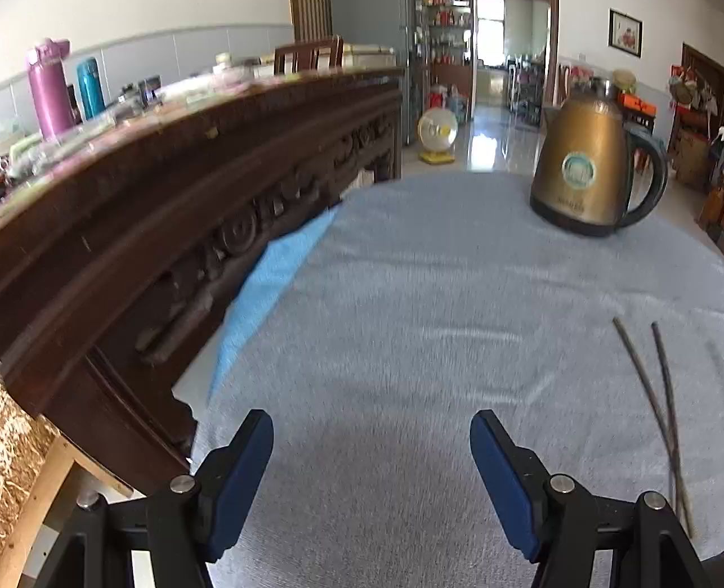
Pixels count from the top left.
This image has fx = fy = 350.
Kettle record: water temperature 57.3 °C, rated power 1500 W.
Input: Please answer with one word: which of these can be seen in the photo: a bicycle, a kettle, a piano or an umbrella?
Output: Kettle
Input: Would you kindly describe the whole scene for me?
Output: A robot's black and blue gripper fingers reach over a surface covered with grey cloth, where a bronze-coloured kettle and a pair of thin sticks rest. To the left is a dark, carved wooden piece of furniture with bottles and other clutter on top. Behind them, a room with a shiny floor leads to a bright doorway, and a framed picture hangs on the wall.
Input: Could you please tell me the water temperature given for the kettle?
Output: 57.3 °C
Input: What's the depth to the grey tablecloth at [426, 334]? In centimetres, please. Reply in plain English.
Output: Depth: 30.6 cm.
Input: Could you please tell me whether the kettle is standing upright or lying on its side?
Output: Standing upright
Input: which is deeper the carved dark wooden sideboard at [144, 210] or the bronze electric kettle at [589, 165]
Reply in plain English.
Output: It's the bronze electric kettle.
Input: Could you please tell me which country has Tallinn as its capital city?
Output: Estonia
